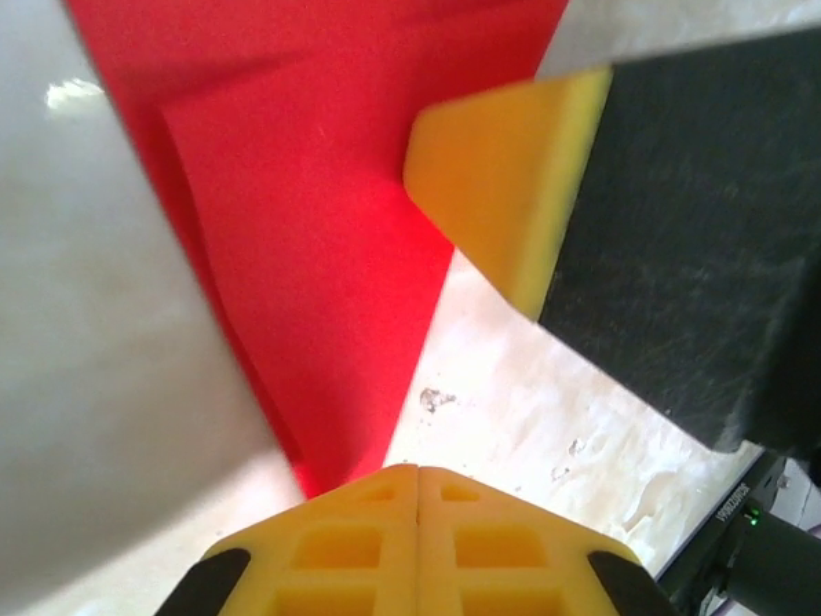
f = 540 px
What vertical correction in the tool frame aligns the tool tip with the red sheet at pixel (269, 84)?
Up by 6.5 cm
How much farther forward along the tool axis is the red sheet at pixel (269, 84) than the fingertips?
About 1.7 cm
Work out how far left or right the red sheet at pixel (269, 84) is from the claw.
Left by 2.3 cm
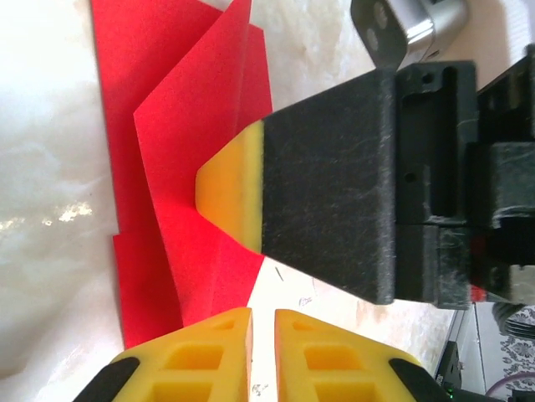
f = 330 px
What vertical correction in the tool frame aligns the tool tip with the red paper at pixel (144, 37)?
Up by 7.4 cm
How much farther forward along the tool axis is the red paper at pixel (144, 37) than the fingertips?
About 6.7 cm
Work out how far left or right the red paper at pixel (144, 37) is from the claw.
Left by 4.5 cm
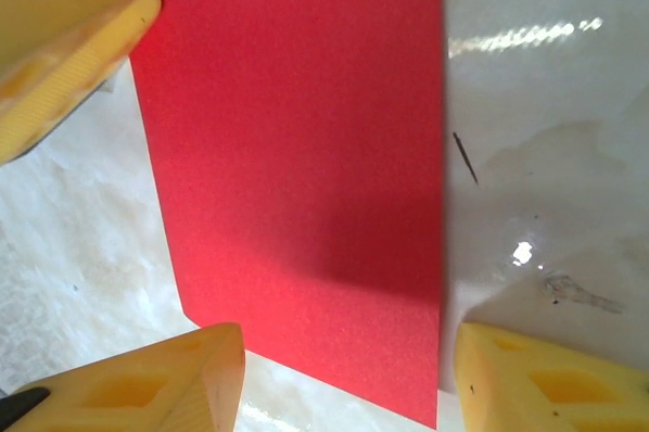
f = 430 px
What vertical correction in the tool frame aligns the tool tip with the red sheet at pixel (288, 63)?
Up by 5.5 cm
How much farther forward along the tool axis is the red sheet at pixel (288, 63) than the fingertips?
About 2.5 cm
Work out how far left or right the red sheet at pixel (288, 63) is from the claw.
Left by 1.3 cm
